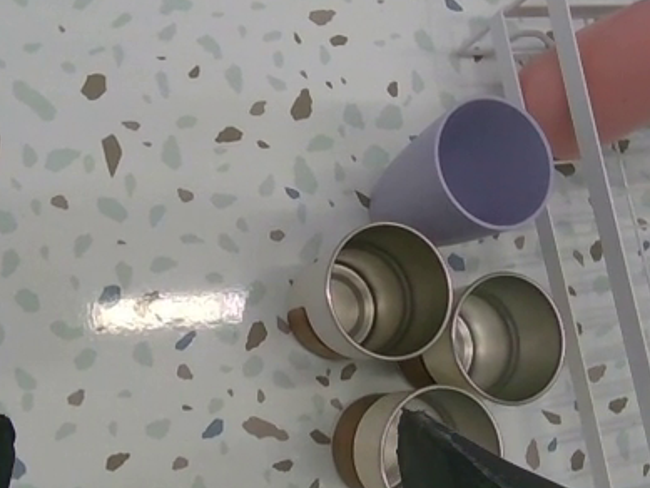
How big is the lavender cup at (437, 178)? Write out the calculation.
Physical size ≈ 11.0 cm
Edges: (372, 196), (548, 149)
Apparent size = sqrt((548 - 372)^2 + (196 - 149)^2) = 182 px
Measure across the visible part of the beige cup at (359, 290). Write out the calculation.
Physical size ≈ 9.5 cm
Edges: (292, 288), (452, 293)
Apparent size = sqrt((452 - 292)^2 + (293 - 288)^2) = 160 px
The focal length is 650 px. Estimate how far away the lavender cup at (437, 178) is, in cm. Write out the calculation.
Depth = focal length * physical size / apparent size = 650 * 11.0 / 182 = 39.3 cm
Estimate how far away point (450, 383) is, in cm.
38.5
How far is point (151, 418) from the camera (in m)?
0.397
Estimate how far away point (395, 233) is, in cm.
37.2
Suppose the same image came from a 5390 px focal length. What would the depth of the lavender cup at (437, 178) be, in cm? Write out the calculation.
Depth = focal length * physical size / apparent size = 5390 * 11.0 / 182 = 325.8 cm
